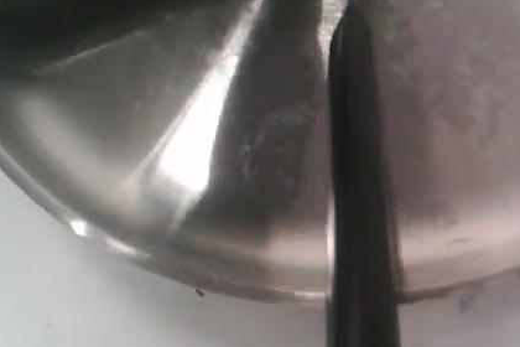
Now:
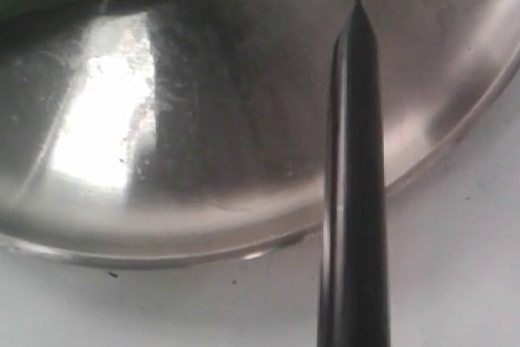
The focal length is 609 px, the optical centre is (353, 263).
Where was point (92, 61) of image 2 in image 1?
[231, 60]
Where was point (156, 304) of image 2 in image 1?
[240, 337]
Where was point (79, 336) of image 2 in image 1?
out of view
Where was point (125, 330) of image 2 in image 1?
out of view
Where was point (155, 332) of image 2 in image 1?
out of view
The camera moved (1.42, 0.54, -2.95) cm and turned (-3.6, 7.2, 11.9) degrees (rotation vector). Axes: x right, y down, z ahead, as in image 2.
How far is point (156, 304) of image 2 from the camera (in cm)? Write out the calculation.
Same point in image 1: (240, 337)
Lens distortion: small
Corrected for the turn = (240, 337) rotated by (3.6, -7.2, -11.9) degrees = (175, 330)
Shift in y = 330 - 304 = 26 px
Pixels from centre = 330 - 263 = 67 px
Depth = (focal length * move down - pixels from centre * move ahead) / shift = (609 * 0.54 - 67 * (-2.95)) / 26 = (328.86 - (-197.65)) / 26 = 526.51 / 26 = 20.3 cm
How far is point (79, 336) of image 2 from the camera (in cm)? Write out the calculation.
Same point in image 1: out of view, so can't triangulate
Depth by eye ~ 19.6 cm
